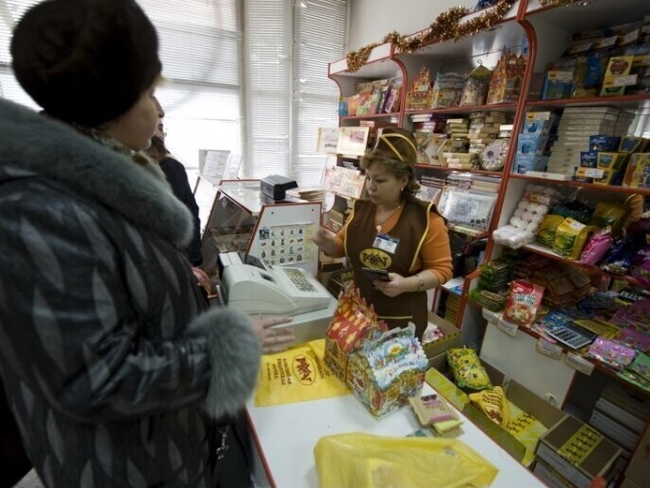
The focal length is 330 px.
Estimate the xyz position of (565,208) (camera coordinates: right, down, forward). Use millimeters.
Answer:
(1457, -216, 2014)

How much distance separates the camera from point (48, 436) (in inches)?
25.1

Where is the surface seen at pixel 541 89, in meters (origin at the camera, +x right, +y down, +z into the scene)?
(1.31, -0.94, 2.01)

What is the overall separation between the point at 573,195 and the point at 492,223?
523 millimetres

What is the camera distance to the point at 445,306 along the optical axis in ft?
9.07

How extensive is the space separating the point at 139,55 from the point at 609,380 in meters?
2.83

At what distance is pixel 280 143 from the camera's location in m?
4.02

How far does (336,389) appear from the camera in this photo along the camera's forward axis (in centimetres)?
110

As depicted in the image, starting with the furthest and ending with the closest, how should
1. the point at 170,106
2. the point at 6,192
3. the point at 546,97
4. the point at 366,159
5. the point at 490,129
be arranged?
1. the point at 170,106
2. the point at 490,129
3. the point at 546,97
4. the point at 366,159
5. the point at 6,192

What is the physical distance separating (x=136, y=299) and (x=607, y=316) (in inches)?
101

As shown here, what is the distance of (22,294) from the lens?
1.61 ft

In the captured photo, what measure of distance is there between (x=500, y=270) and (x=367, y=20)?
3.17m

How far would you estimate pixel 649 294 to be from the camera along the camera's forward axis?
6.49 feet

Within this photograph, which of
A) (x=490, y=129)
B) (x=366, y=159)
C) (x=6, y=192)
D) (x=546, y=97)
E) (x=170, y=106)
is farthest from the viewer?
(x=170, y=106)

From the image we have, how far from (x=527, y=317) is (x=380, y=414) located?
5.03 feet

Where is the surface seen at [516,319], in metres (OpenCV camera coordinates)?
(1.21, 0.48, 2.10)

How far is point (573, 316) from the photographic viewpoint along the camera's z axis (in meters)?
2.09

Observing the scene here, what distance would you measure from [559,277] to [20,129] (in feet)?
8.71

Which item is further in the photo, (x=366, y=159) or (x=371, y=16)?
(x=371, y=16)

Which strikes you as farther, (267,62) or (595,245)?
(267,62)

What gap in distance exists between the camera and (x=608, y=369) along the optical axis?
5.64ft

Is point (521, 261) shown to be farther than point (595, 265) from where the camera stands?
Yes

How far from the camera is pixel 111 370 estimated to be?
54 cm
